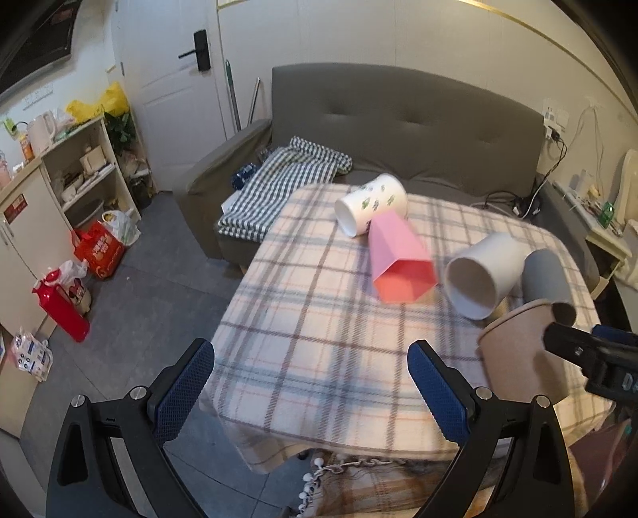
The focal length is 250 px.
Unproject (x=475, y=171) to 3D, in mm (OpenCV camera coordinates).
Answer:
(651, -401, 748)

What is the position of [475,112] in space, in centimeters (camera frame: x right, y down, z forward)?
(61.6, -59.8, 61.0)

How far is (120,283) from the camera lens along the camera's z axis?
1.00 metres

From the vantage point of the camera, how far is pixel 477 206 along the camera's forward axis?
0.73 m

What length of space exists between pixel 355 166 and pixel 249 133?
45.8 centimetres

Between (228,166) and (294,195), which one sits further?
(228,166)

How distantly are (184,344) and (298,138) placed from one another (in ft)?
3.03

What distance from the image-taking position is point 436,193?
79.1 centimetres

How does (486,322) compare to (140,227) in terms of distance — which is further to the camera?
(140,227)

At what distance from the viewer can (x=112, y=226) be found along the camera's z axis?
1065 mm

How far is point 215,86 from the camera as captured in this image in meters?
0.92

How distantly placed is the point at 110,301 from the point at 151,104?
4.052 feet

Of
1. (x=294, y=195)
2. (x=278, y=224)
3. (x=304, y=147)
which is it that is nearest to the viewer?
(x=278, y=224)

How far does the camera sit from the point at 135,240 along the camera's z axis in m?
1.23

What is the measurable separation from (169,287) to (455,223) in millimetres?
1075

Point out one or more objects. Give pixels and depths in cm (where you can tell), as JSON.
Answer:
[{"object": "printed white cup", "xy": [371, 203], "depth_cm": 28.8}, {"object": "grey sofa", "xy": [399, 120], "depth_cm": 75.0}, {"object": "checked blanket", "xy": [279, 187], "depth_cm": 74.8}, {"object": "pink cup", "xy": [399, 259]}, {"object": "grey cup", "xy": [546, 279]}, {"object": "side table", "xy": [595, 226]}]

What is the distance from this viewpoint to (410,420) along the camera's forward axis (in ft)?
0.55

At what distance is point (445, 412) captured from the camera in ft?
0.22
